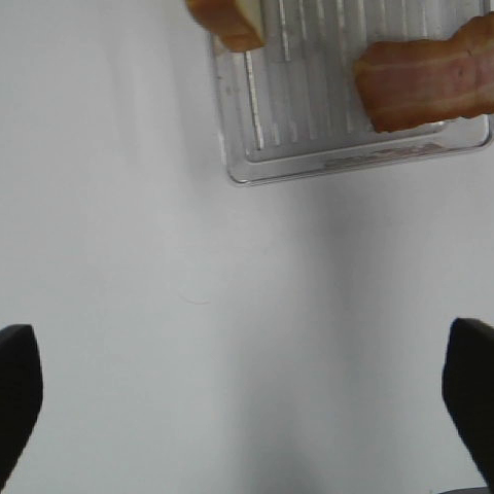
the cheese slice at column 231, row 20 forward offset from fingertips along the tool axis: 13 cm
